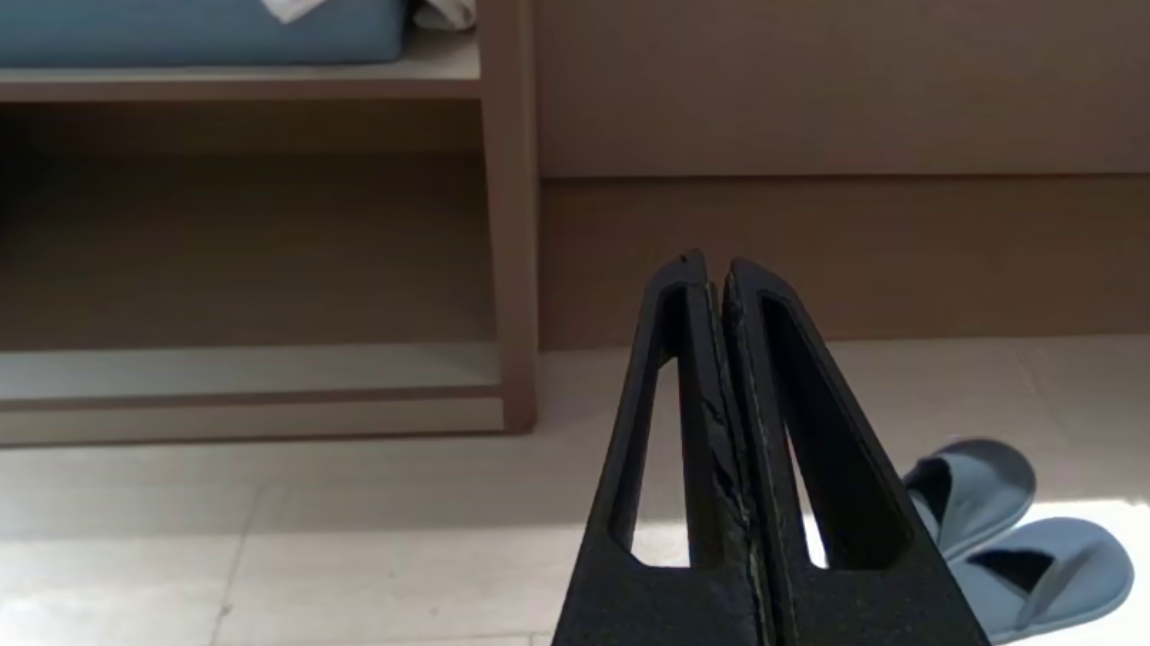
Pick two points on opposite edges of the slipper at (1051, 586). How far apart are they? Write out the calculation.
Real size ≈ 10.0 cm
Edge pixels: (1021, 528), (1071, 625)
Size in pixels = √((1071 − 1021)² + (625 − 528)²) = 109 px
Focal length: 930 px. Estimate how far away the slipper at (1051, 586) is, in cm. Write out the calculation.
Depth = focal length × real size / size in pixels = 930 × 10.0 / 109 = 85.3 cm
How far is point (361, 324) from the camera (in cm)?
104.8
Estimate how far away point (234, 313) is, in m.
1.056
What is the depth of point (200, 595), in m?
0.880
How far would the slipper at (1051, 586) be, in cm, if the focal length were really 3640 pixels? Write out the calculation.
Depth = focal length × real size / size in pixels = 3640 × 10.0 / 109 = 333.9 cm
